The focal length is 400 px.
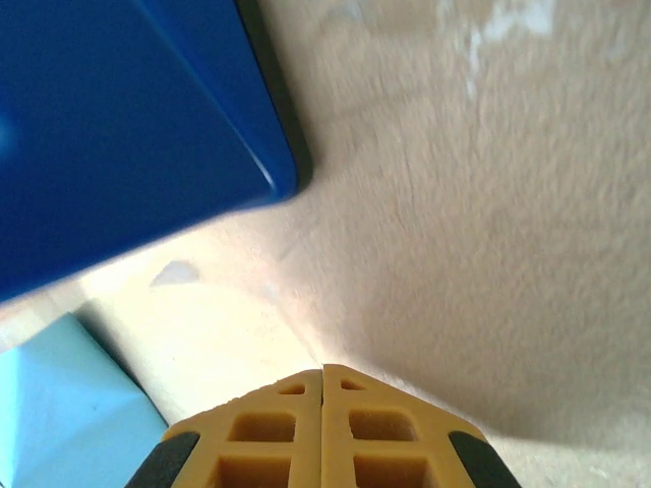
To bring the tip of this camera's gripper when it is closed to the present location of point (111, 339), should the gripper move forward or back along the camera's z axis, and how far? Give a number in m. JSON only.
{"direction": "forward", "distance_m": 0.136}

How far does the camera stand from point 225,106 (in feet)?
0.201

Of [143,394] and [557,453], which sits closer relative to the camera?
[557,453]

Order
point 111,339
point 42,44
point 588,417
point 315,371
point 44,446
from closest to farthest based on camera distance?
point 42,44, point 588,417, point 315,371, point 44,446, point 111,339

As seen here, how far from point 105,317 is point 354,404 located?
7.45 inches

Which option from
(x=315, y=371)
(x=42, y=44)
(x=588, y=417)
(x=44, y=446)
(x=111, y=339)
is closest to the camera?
(x=42, y=44)

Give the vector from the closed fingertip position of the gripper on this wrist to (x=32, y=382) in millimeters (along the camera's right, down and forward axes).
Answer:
(-141, 34, 97)

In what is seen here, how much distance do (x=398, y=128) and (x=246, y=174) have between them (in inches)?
1.00

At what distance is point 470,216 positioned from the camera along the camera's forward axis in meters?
0.063

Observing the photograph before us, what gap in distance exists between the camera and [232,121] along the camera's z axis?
0.204ft

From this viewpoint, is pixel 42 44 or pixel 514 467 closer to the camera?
pixel 42 44

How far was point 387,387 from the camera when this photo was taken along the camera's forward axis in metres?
0.079

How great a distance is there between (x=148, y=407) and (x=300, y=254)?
0.195 meters

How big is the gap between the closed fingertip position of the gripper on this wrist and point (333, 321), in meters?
0.015

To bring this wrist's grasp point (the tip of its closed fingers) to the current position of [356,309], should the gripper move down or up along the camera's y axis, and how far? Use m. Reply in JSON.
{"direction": "up", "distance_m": 0.019}

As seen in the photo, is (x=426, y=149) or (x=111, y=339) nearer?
(x=426, y=149)

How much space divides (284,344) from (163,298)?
0.065 metres

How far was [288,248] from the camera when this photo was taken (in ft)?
0.308

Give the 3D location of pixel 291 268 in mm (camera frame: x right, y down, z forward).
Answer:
(-8, 7, 97)

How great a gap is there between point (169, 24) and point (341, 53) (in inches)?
1.01

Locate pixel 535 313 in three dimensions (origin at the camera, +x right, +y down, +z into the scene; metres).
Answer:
(0.034, 0.012, 0.064)

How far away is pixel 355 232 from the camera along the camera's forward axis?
79 mm

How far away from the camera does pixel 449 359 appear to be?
0.079 metres

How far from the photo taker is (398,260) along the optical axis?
2.98 inches

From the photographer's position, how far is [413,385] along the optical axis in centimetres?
8.9

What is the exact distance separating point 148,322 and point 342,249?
0.429 ft

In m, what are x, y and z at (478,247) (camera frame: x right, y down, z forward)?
(0.025, 0.001, 0.064)
